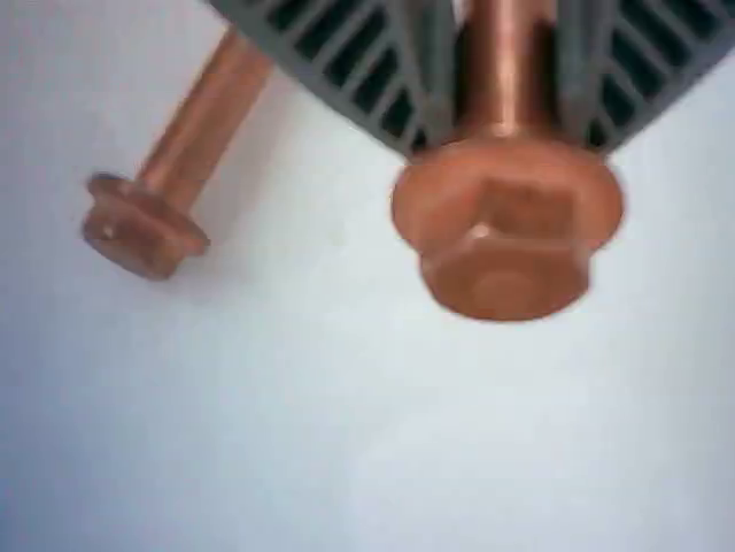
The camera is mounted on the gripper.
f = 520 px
pixel (728, 514)/pixel (648, 142) closer to camera - pixel (648, 142)
lens-to-pixel (733, 355) distance - 7.7 in
pixel (648, 142) → pixel (728, 514) length - 6.1 in
pixel (75, 166) camera range - 8.3 in
